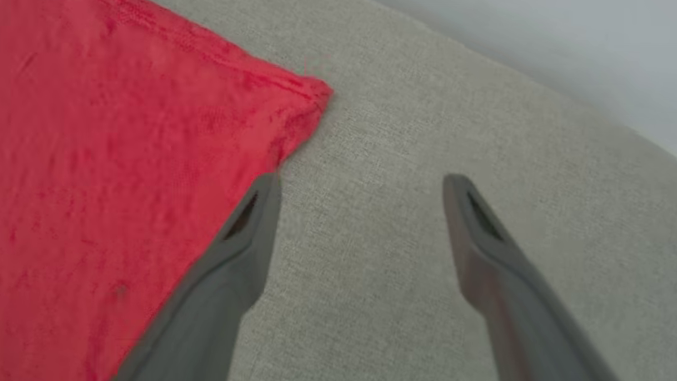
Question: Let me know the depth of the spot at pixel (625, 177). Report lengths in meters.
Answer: 0.316 meters

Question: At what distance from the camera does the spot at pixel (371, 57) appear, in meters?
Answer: 0.299 meters

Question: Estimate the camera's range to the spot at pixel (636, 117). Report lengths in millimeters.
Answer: 483 millimeters

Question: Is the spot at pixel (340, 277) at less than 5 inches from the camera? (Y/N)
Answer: N

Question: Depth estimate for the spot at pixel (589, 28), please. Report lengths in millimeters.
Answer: 402 millimeters

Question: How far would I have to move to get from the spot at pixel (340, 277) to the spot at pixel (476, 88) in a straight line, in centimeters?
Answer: 17.9 centimeters

